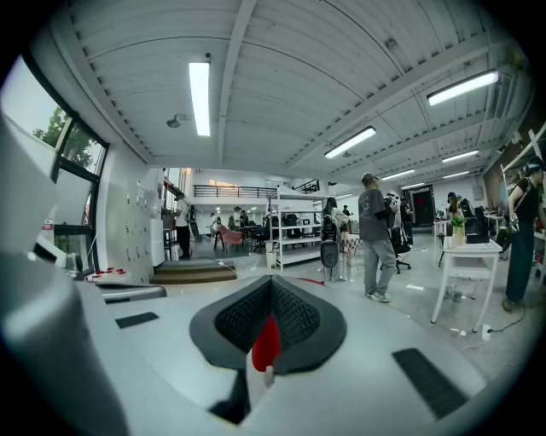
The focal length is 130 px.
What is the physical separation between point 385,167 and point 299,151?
10.400 ft

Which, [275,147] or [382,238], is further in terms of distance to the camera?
[275,147]

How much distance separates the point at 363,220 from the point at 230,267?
2.637 metres

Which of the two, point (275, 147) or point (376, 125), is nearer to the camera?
point (376, 125)

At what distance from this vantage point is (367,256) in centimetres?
140.6

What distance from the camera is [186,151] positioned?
7.938 feet

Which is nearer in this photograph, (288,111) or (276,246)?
(288,111)

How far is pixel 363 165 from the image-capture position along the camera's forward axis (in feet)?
10.328

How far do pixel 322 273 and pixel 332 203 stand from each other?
1.404 m

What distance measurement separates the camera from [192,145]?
225.6 cm

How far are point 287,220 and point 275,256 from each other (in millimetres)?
1190

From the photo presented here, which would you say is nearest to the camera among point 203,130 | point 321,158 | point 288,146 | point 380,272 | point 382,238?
point 382,238

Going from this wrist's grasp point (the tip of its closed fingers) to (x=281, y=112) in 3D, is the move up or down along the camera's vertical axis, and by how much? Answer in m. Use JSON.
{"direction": "up", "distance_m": 1.673}

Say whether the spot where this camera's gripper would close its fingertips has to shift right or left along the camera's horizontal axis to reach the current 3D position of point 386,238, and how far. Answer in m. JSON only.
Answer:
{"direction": "right", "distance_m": 1.299}

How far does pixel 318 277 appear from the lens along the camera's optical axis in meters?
2.250

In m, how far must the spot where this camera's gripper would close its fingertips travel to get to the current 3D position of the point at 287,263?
3.328

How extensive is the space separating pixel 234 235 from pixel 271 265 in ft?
4.791

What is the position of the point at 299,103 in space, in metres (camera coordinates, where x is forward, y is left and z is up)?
(1.501, -0.353, 1.642)

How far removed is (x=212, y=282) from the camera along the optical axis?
213.8 centimetres

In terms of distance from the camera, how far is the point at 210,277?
2.185 meters

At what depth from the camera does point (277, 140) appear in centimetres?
245.8

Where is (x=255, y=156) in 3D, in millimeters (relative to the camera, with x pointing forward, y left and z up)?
(3047, 480, 1514)

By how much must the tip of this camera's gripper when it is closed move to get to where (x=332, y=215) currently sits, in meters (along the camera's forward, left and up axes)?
(1.914, -0.958, 0.075)

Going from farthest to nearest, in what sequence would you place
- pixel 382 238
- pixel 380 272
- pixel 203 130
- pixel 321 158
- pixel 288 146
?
pixel 321 158 > pixel 288 146 > pixel 380 272 > pixel 203 130 > pixel 382 238

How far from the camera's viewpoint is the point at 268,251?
3.091 meters

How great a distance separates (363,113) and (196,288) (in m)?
3.835

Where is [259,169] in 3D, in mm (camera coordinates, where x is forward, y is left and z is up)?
(3331, 398, 1250)
